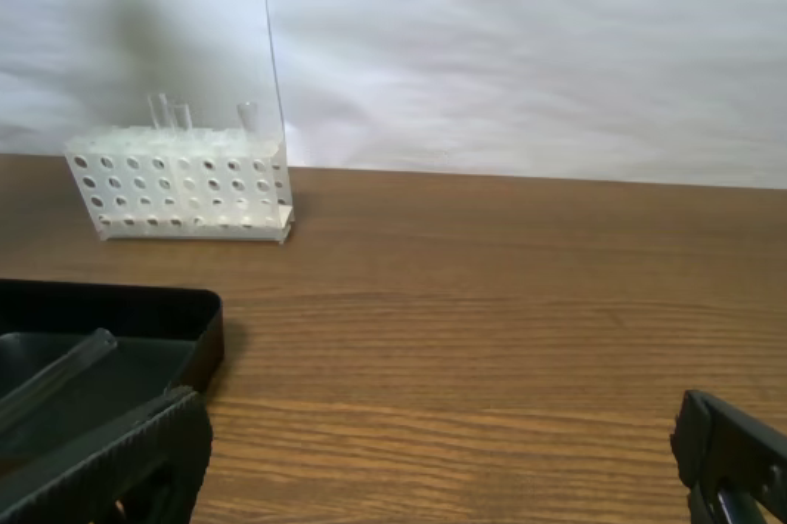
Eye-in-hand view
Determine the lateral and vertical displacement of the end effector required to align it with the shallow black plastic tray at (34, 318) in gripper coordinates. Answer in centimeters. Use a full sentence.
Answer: The in-plane displacement from the gripper axis to the shallow black plastic tray at (34, 318) amounts to 29.7 centimeters to the left and 12.1 centimeters down.
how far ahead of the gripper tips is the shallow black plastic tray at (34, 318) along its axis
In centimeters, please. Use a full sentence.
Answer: Only counting the approach direction, the shallow black plastic tray at (34, 318) is forward of the fingertip plane by 20.9 centimeters.
